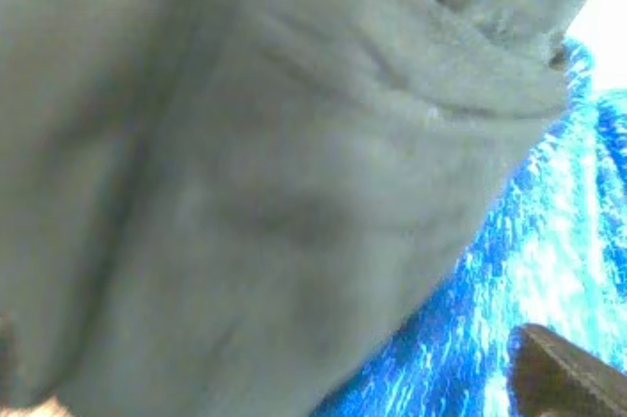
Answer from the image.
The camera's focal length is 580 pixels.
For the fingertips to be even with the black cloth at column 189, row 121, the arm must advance 10 cm.
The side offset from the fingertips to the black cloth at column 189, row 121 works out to 2 cm to the left.
